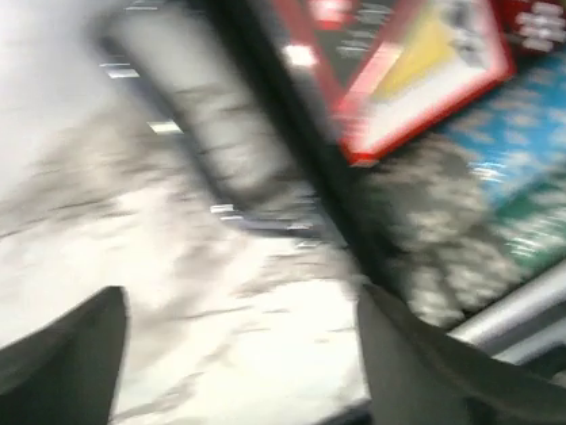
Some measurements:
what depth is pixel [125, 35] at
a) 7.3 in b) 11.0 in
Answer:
a
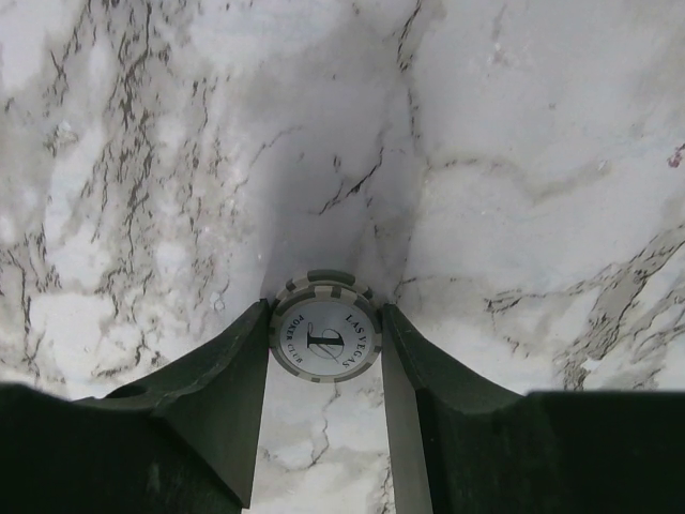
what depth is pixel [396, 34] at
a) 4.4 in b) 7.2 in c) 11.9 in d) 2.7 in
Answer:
a
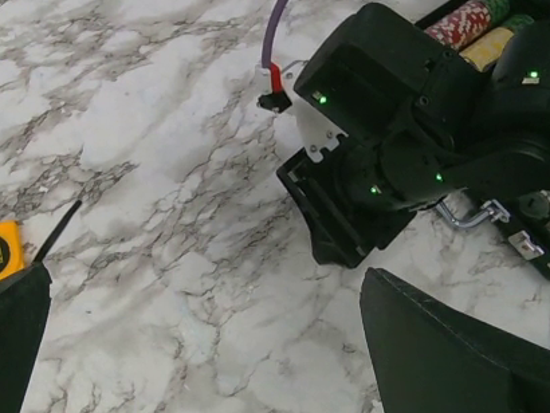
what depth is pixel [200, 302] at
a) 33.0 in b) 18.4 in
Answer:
b
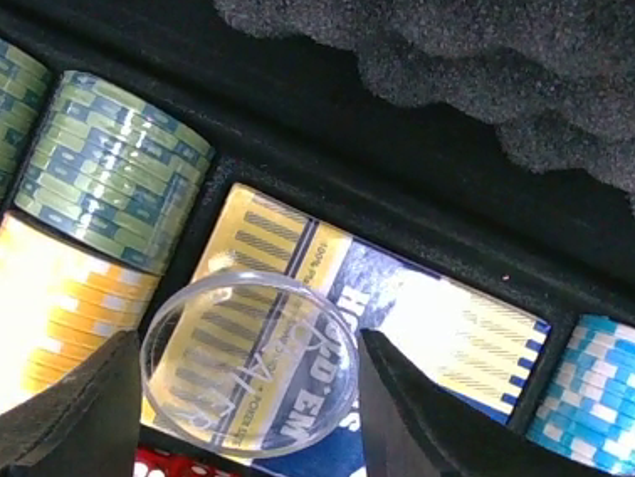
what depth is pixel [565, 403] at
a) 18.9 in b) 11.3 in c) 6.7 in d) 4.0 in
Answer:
c
